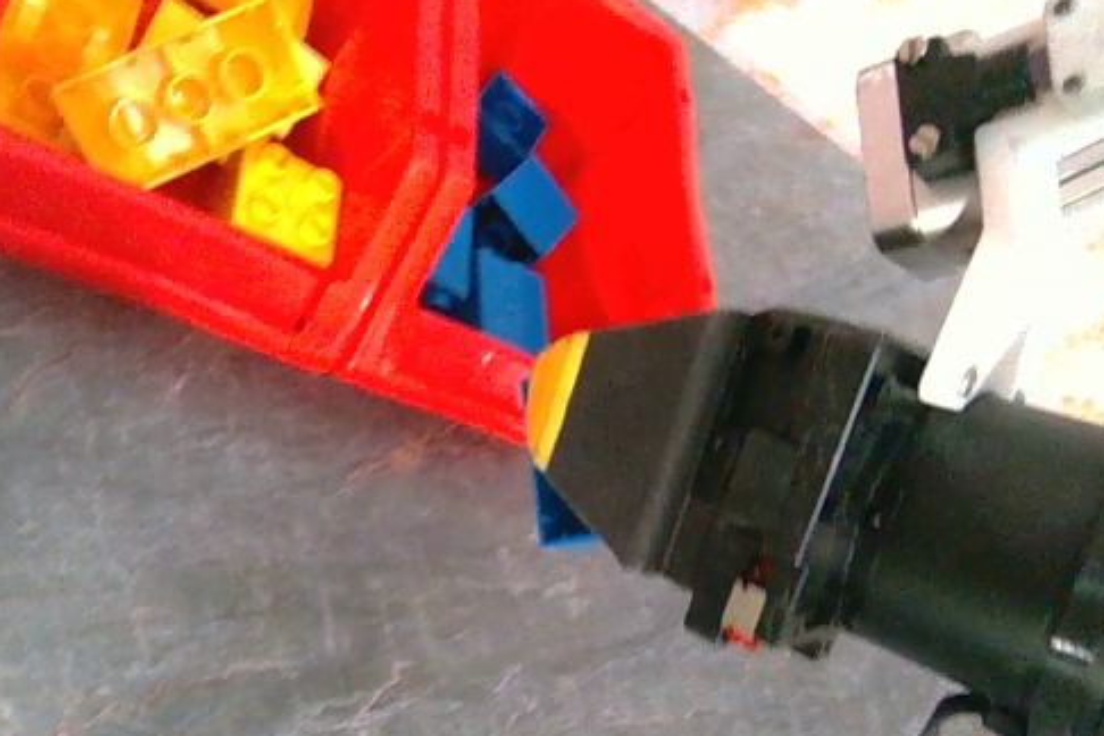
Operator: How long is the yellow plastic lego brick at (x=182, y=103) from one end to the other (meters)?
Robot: 0.062 m
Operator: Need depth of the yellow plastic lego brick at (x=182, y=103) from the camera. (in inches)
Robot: 9.4 in
